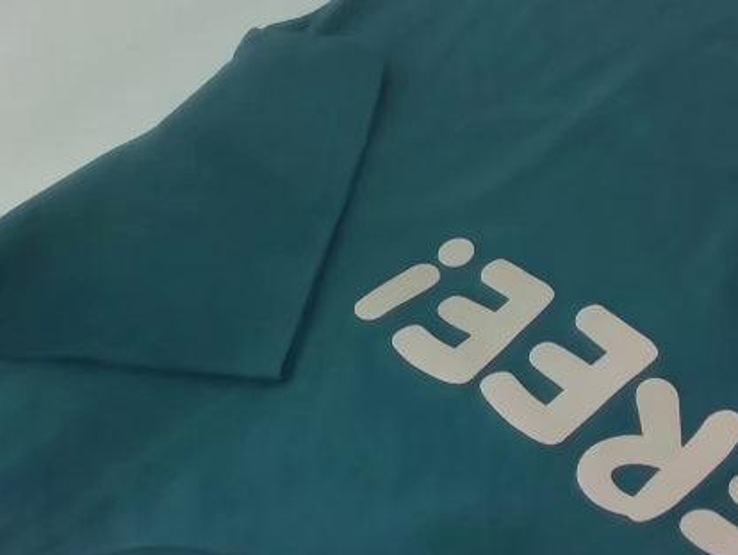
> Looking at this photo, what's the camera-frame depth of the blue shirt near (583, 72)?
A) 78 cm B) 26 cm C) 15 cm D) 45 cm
D) 45 cm
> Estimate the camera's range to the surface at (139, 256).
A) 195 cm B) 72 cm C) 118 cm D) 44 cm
D) 44 cm
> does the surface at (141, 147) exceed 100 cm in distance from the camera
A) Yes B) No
B) No
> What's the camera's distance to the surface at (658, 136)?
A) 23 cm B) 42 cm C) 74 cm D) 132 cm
B) 42 cm
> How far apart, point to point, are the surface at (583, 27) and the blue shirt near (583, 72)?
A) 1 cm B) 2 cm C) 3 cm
C) 3 cm
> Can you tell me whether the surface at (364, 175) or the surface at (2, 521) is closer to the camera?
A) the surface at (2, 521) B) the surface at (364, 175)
A) the surface at (2, 521)
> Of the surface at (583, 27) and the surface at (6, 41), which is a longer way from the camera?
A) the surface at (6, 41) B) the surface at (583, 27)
A) the surface at (6, 41)
